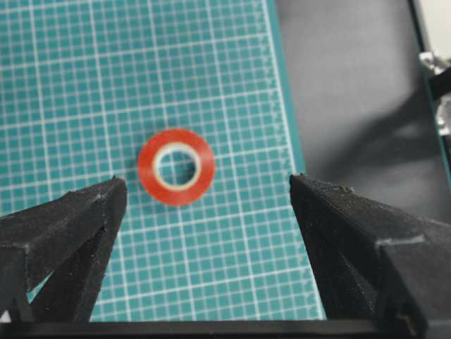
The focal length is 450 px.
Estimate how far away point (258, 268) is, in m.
0.355
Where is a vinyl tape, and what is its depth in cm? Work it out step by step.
Position in the image: (168, 141)
Endpoints: (153, 196), (199, 136)
Size in the image = √((199 − 153)² + (196 − 136)²) = 76 px
Real size ≈ 5.9 cm
Distance = focal length × real size / size in the image = 450 × 5.9 / 76 = 34.9 cm
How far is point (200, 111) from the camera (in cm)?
37.1
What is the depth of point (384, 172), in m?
0.377
